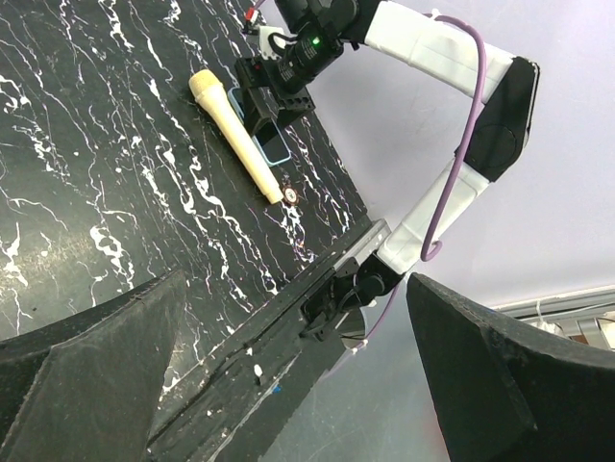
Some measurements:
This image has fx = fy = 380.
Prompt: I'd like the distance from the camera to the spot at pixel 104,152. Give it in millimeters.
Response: 460 mm

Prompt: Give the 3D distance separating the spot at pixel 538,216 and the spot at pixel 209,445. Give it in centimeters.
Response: 69.5 cm

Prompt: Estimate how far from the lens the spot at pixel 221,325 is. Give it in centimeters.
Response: 50.2 cm

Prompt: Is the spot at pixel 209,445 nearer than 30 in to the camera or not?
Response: yes

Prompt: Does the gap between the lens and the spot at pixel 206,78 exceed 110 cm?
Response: no

